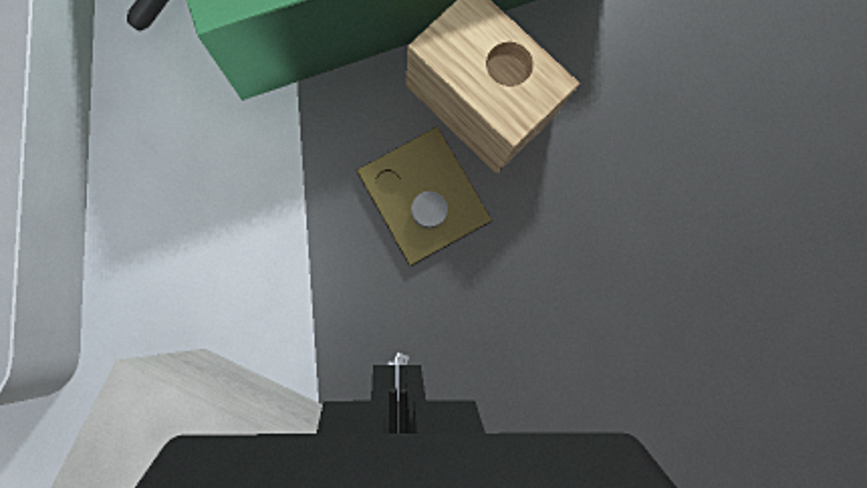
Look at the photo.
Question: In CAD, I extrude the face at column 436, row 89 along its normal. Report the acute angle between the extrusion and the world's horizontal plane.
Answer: 1 deg

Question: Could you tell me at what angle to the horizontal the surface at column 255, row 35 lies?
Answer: 90 deg

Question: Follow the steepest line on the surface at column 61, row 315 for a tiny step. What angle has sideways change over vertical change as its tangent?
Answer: 0 deg

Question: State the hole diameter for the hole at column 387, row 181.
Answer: 1.6 cm

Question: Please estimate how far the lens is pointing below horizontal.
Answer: 82 deg

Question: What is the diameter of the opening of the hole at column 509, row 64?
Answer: 2.7 cm

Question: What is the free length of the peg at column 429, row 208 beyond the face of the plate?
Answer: 1.1 cm

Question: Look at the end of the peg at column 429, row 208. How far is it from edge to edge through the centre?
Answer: 2.2 cm

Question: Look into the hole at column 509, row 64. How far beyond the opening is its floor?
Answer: 1.7 cm

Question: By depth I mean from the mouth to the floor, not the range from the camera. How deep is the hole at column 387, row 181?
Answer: 0.5 cm

